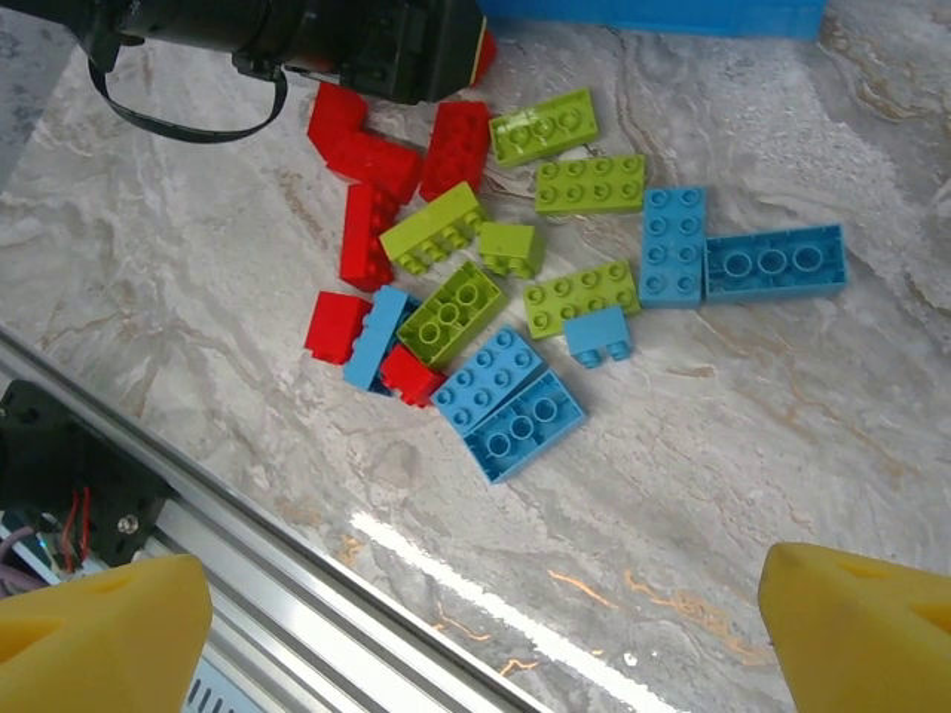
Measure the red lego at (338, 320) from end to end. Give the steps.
Physical size ≈ 4.4 cm
Edges: (327, 362), (346, 295)
Apparent size = √((346 - 327)² + (362 - 295)²) = 70 px
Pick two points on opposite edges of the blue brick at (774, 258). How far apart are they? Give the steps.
Physical size ≈ 3.4 cm
Edges: (771, 233), (779, 298)
Apparent size = √((779 - 771)² + (298 - 233)²) = 65 px
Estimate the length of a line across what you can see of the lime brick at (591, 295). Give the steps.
Physical size ≈ 6.2 cm
Edges: (526, 313), (634, 284)
Apparent size = √((634 - 526)² + (313 - 284)²) = 112 px
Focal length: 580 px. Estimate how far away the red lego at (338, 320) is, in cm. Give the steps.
Distance = focal length · physical size / apparent size = 580 · 4.4 / 70 = 36.5 cm
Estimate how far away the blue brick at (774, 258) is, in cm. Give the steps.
Distance = focal length · physical size / apparent size = 580 · 3.4 / 65 = 30.3 cm
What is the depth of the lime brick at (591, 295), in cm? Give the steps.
Distance = focal length · physical size / apparent size = 580 · 6.2 / 112 = 32.1 cm
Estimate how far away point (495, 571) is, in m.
0.330
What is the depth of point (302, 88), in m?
0.448
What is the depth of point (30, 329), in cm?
50.5
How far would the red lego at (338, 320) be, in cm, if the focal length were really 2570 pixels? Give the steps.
Distance = focal length · physical size / apparent size = 2570 · 4.4 / 70 = 161.5 cm
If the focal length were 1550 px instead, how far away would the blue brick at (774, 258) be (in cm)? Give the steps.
Distance = focal length · physical size / apparent size = 1550 · 3.4 / 65 = 81.1 cm
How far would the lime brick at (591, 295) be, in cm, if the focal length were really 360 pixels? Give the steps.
Distance = focal length · physical size / apparent size = 360 · 6.2 / 112 = 19.9 cm
